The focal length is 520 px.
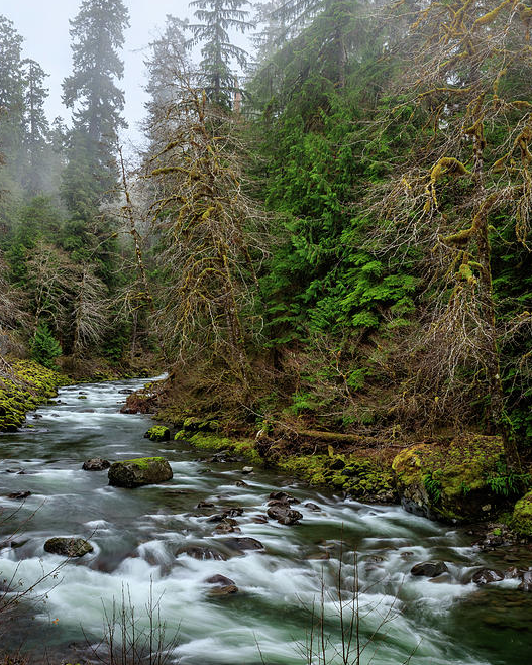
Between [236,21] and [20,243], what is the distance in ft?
51.6

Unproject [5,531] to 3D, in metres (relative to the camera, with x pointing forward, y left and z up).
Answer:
(7.30, 3.71, -2.84)

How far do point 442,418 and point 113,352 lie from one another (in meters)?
22.6

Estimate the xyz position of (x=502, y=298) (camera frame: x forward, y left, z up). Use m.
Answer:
(9.59, -4.40, 0.64)

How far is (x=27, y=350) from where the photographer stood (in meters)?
23.8

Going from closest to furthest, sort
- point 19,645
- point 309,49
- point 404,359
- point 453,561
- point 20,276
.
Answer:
point 19,645, point 453,561, point 404,359, point 309,49, point 20,276

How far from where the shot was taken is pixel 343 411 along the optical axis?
38.0ft

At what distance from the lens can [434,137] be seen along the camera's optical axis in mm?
8918

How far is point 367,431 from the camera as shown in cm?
1122

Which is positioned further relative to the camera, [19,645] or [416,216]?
[416,216]

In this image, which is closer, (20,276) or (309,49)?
(309,49)

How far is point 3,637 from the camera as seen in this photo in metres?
4.68

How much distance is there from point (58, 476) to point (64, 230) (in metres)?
20.7

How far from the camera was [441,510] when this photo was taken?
835 centimetres

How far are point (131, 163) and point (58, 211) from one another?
9309 millimetres

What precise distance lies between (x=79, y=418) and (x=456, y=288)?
13943 millimetres

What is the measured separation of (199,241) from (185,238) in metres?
0.46

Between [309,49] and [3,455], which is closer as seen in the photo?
[3,455]

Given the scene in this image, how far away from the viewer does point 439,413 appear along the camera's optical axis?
10150mm

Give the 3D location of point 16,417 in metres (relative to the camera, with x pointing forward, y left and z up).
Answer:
(15.30, 7.41, -2.53)

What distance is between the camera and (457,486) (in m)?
8.35

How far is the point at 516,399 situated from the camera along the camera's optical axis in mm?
9052

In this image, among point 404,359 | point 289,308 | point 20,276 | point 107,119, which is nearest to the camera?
point 404,359
